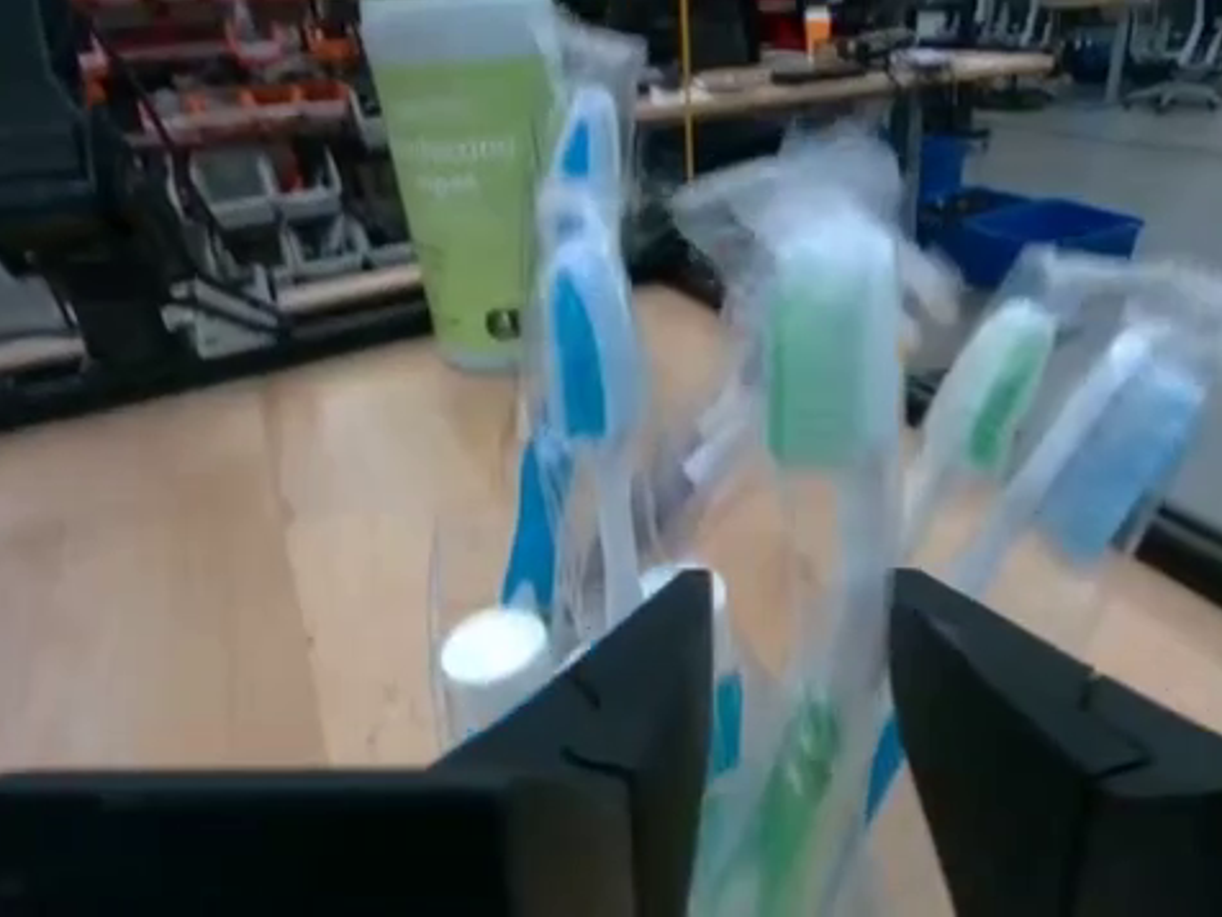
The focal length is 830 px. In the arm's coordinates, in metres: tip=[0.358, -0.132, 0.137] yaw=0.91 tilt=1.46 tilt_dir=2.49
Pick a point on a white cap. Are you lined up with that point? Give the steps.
White cap: pixel (494, 671)
Where the gripper would land if lowered straight down: (806, 825)
Gap right in the picture ≈ -0.059 m
Gap up in the picture ≈ 0.039 m
Picture right, in the arm's axes = (cos(yaw), sin(yaw)) = (cos(0.91), sin(0.91)) = (0.614, 0.790)
Picture up, in the arm's axes = (-sin(yaw), cos(yaw)) = (-0.790, 0.614)
Move = gap right · picture right + gap up · picture up = -0.059 · (0.614, 0.790) + 0.039 · (-0.790, 0.614) = (-0.067, -0.023) m
Target = tip + move = (0.358, -0.132) + (-0.067, -0.023) = (0.291, -0.155) m
Length of the move = √((-0.067)² + (-0.023)²) = 0.071 m
Lined up (within 0.02 m)? 0.071 ≥ 0.02, so no
